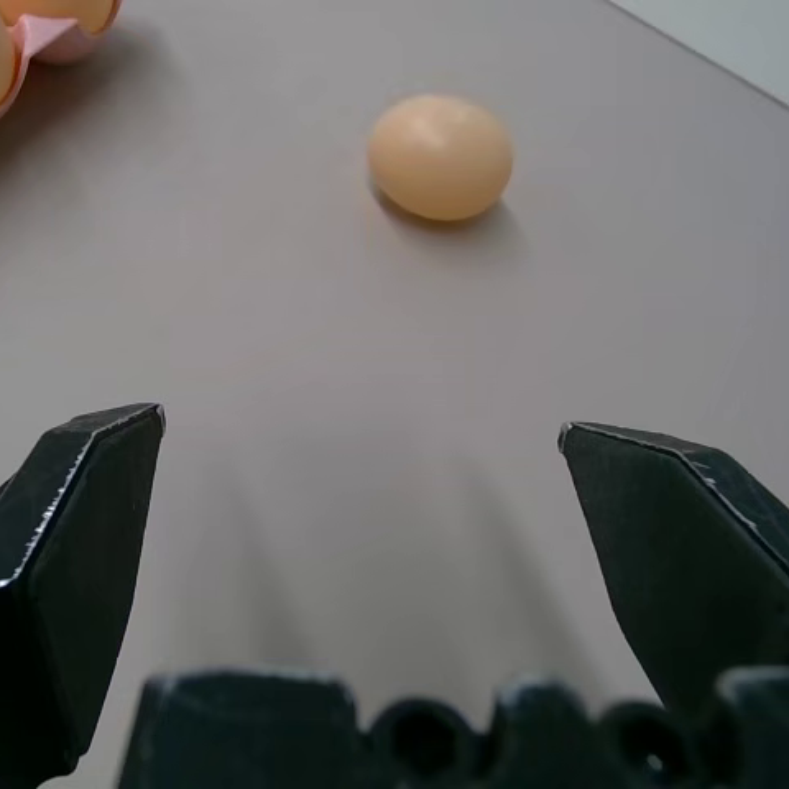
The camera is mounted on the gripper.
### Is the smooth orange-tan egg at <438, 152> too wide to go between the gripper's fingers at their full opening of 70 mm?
nope

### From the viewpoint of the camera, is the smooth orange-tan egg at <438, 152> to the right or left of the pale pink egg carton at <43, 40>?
right

